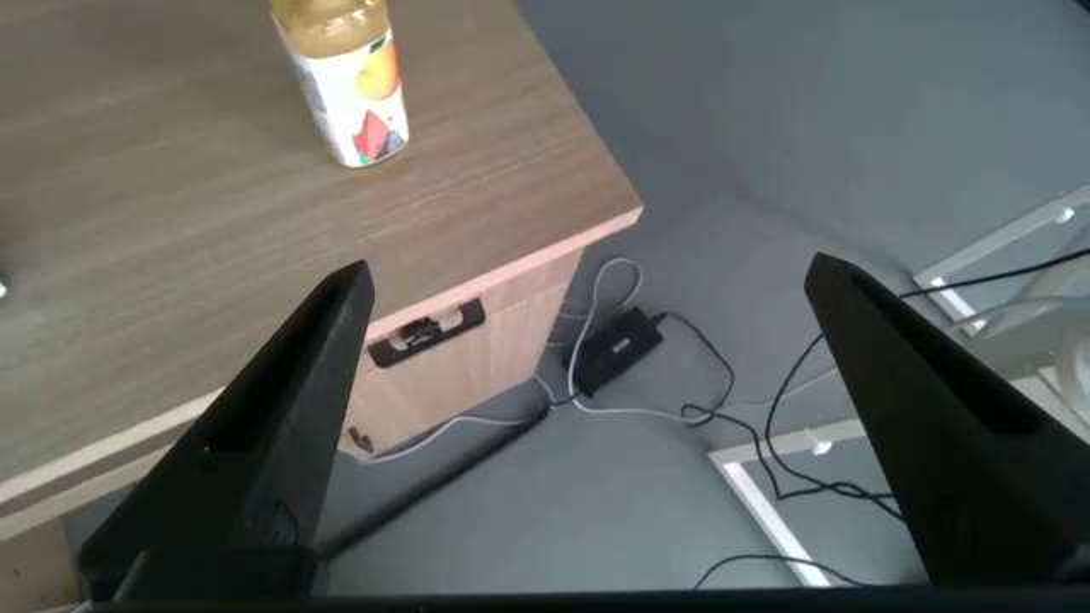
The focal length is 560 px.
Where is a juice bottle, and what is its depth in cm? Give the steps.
Location: (346, 77)
Edge pixels: (302, 86), (399, 66)
Size in the image = √((399 - 302)² + (86 - 66)²) = 99 px
Actual size ≈ 6.1 cm
Distance from the camera = focal length · actual size / size in the image = 560 · 6.1 / 99 = 34.5 cm
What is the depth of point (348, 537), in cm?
99.6
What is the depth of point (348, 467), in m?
1.047
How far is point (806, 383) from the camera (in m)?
1.236
